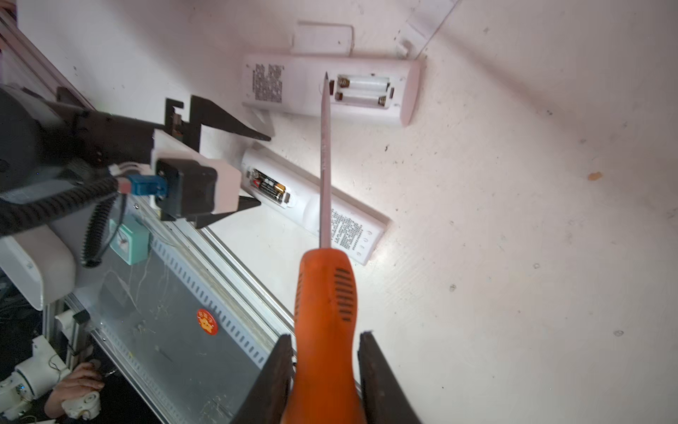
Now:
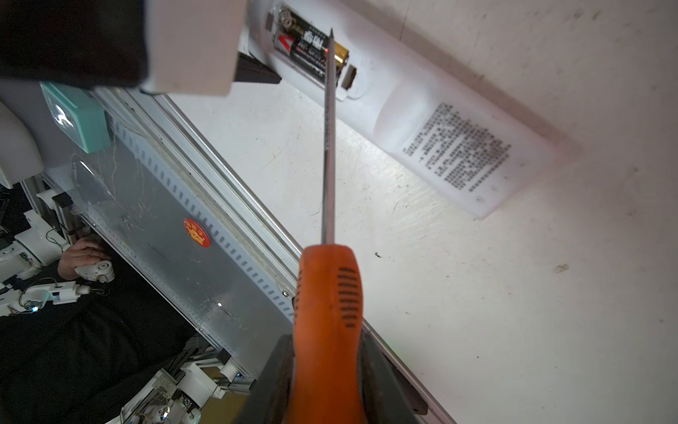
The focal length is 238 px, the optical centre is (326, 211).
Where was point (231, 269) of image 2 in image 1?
[235, 355]
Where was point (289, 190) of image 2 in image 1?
[280, 268]
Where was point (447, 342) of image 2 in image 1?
[417, 378]
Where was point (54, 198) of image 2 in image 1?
[74, 316]
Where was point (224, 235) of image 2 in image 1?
[230, 319]
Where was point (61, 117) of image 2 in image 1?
[118, 241]
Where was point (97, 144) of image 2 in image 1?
[138, 257]
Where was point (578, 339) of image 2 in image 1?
[490, 342]
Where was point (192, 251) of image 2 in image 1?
[200, 344]
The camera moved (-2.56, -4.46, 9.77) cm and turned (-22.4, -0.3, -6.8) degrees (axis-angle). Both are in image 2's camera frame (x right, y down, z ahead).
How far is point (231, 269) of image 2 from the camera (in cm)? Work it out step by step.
In image 1: (235, 355)
Lens distortion: small, but non-square pixels can throw off triangulation
Depth by eye ≈ 36.2 cm
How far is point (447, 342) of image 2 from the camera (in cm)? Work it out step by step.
In image 1: (417, 378)
Lens distortion: small, but non-square pixels can throw off triangulation
Depth by eye ≈ 23.5 cm
